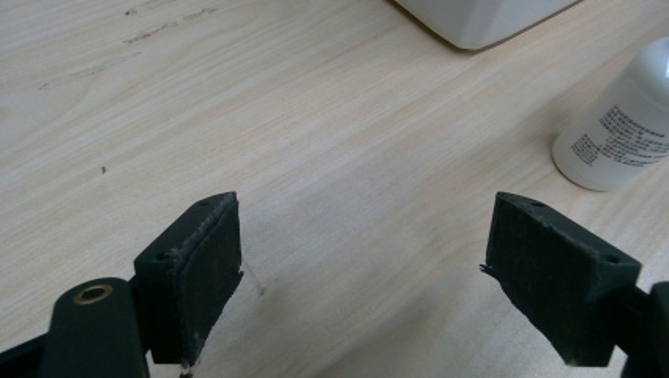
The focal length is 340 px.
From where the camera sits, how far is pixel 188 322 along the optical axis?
0.066 metres

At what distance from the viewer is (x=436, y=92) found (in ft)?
0.544

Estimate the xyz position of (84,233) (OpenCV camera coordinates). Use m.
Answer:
(-0.095, 0.017, 0.129)

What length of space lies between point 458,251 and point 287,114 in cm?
9.4

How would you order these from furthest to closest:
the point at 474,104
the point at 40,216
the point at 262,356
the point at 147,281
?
the point at 474,104, the point at 40,216, the point at 262,356, the point at 147,281

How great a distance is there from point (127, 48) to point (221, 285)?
159mm

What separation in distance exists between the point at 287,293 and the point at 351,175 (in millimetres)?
54

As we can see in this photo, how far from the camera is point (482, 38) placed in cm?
16.3

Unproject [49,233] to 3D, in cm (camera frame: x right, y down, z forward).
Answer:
(-10.8, 1.7, 12.9)

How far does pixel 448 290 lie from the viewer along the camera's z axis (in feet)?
0.396

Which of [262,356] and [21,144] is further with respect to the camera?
[21,144]

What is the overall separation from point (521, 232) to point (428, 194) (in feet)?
0.186

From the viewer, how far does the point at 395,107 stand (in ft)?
0.527

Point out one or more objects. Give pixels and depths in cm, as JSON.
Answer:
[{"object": "bottle", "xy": [619, 118], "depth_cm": 11.4}]

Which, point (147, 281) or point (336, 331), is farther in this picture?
point (336, 331)

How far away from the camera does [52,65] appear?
6.77 inches

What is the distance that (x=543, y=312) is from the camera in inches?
3.01

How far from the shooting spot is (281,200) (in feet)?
0.450
